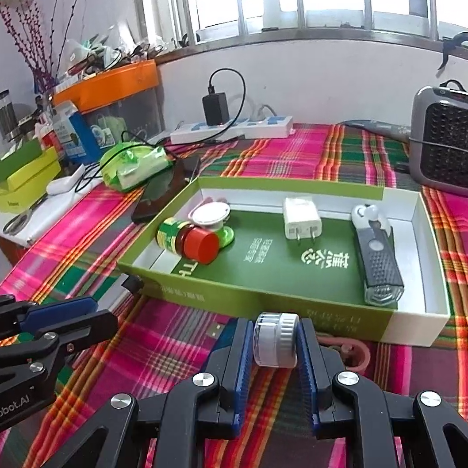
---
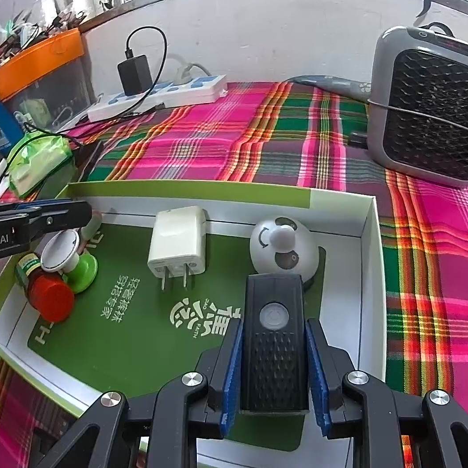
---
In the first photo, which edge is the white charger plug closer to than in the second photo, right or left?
right

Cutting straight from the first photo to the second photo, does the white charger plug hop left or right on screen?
left

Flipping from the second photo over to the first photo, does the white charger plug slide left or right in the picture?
right

